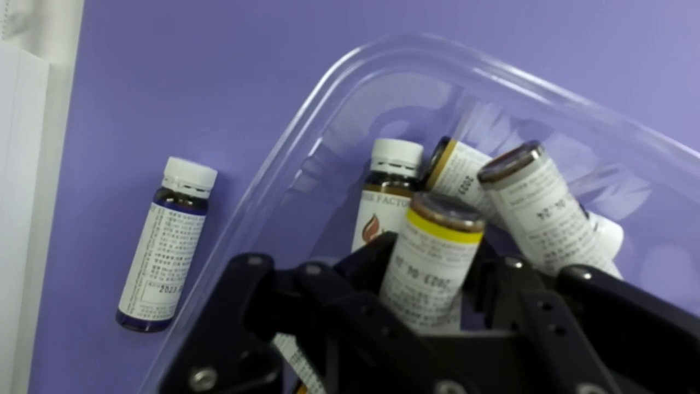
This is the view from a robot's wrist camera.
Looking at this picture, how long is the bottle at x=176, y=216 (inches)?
3.1 in

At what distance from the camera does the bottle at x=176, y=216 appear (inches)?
6.9 in

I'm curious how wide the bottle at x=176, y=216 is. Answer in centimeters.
2.3 cm

